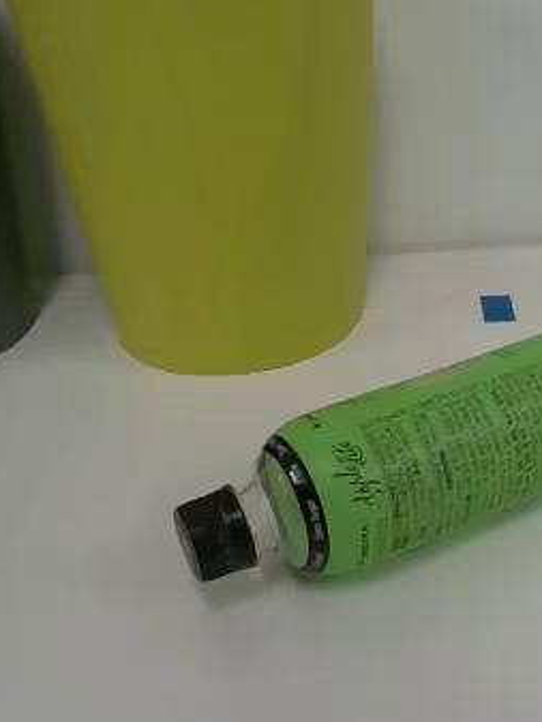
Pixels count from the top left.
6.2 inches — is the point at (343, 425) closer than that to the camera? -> no
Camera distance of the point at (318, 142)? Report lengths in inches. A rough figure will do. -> 17 inches
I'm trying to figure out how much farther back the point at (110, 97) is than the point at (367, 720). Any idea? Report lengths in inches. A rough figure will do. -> 5 inches
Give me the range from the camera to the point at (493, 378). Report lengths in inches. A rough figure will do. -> 13 inches
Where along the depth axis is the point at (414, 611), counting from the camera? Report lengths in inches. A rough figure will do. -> 12 inches
